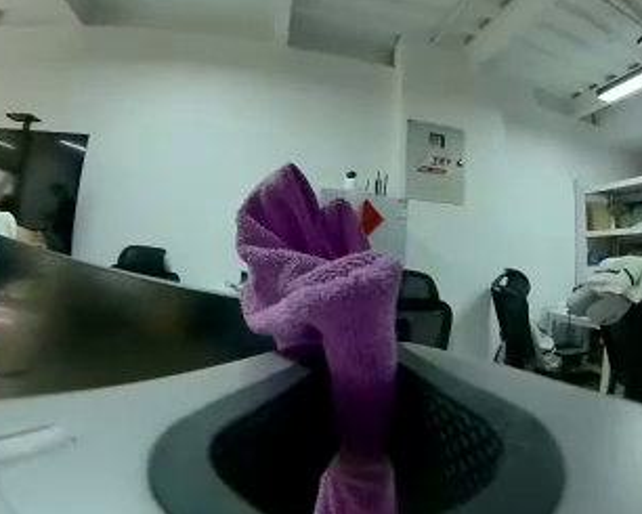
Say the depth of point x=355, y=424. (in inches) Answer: Around 4.1 in.
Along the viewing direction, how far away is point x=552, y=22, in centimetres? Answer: Around 139.4 cm.
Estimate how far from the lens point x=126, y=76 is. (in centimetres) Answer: Around 183.9 cm.
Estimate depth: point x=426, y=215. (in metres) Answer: Around 1.937 m.
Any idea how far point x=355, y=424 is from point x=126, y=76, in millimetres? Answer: Around 2556 mm.
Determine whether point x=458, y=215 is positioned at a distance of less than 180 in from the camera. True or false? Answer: True.
